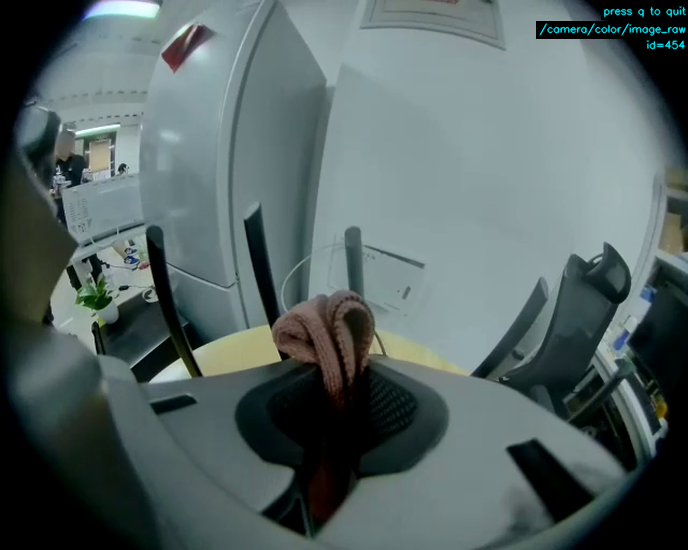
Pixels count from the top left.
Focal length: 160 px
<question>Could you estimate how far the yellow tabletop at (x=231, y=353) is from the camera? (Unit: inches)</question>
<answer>8.2 inches</answer>
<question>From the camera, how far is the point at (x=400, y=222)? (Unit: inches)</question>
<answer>18.0 inches</answer>
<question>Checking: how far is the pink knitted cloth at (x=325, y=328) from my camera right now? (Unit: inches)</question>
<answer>3.3 inches</answer>
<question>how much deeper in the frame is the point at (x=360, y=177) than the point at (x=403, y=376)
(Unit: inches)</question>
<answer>14.9 inches</answer>
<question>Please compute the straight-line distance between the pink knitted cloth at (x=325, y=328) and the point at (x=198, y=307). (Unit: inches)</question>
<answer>24.6 inches</answer>
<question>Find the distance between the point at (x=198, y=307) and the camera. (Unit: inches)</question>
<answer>17.4 inches</answer>
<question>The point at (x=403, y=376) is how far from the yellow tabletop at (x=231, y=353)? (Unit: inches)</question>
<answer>10.4 inches</answer>
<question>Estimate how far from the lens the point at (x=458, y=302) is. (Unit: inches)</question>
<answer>18.6 inches</answer>
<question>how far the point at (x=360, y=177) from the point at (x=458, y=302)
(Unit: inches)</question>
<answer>20.2 inches</answer>
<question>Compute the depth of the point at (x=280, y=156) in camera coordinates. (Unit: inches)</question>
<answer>17.3 inches</answer>
